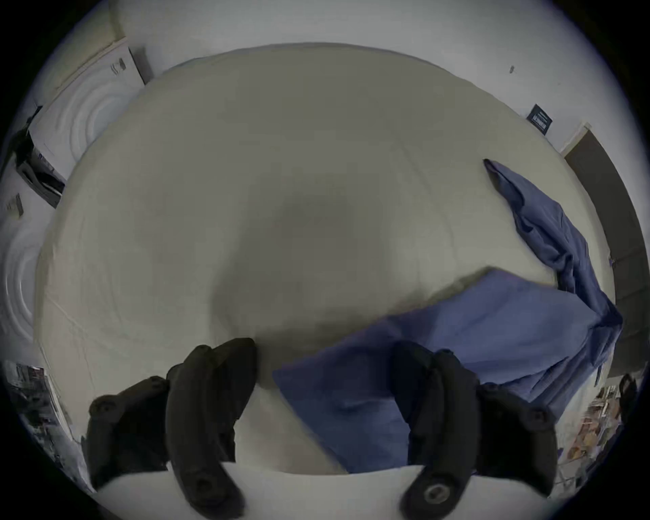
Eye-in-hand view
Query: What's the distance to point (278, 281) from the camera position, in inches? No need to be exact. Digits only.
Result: 4
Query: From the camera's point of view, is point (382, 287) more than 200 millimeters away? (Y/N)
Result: N
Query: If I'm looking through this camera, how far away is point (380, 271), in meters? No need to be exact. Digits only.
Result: 0.12
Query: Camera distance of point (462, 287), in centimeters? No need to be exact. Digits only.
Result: 12
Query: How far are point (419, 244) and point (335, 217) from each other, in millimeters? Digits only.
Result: 61
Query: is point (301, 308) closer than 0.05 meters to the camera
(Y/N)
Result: N
